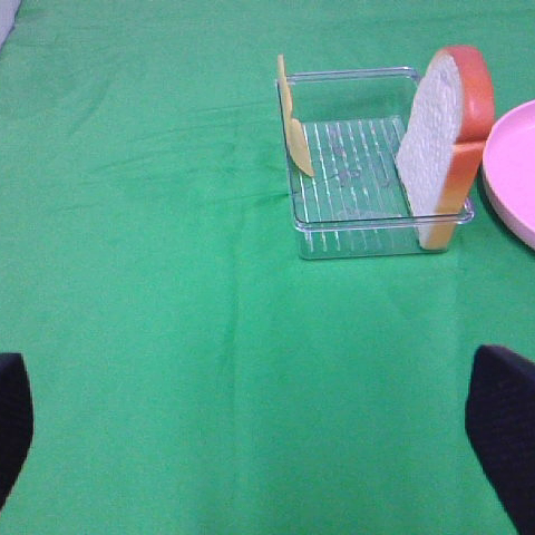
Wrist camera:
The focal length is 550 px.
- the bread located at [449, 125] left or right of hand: Right
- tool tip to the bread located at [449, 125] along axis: 27.4 cm
